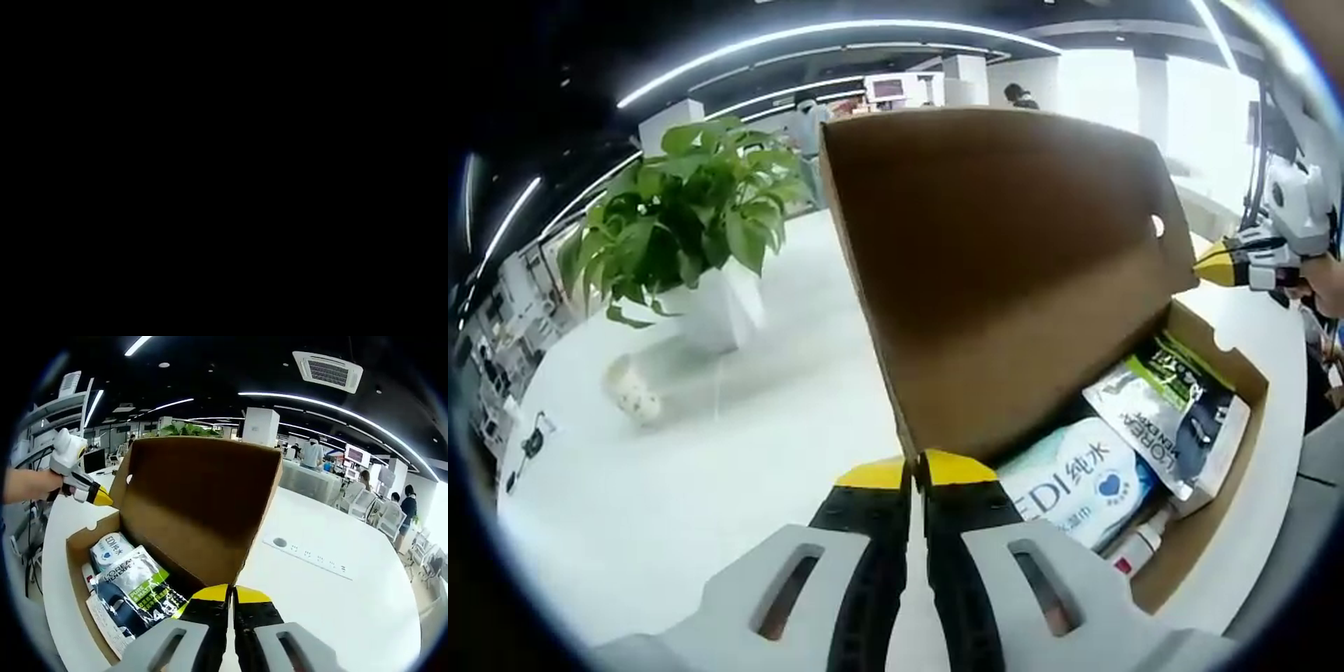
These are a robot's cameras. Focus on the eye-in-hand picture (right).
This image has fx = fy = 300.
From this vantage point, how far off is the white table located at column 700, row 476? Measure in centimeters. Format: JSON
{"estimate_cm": 22.1}
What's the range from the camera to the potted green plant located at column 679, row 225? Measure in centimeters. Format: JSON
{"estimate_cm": 23.4}
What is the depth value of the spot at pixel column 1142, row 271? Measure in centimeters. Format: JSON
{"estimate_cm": 21.1}
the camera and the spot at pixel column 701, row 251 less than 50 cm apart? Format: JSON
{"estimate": true}
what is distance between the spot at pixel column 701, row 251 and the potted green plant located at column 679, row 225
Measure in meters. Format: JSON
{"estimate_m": 0.043}
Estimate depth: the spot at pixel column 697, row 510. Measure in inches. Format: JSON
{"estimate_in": 7.5}
